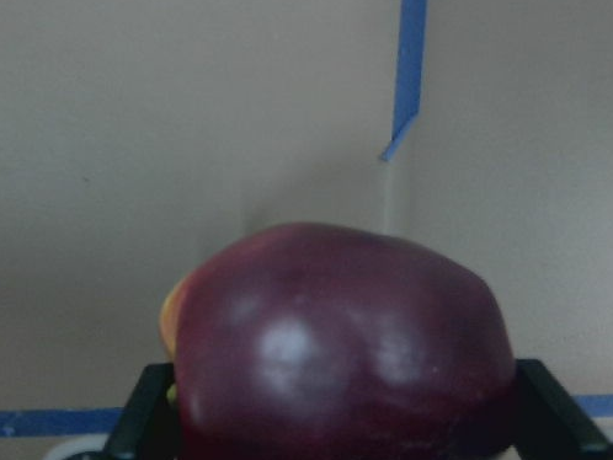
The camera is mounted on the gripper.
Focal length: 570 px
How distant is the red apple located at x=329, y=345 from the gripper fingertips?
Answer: 3.7cm in a straight line.
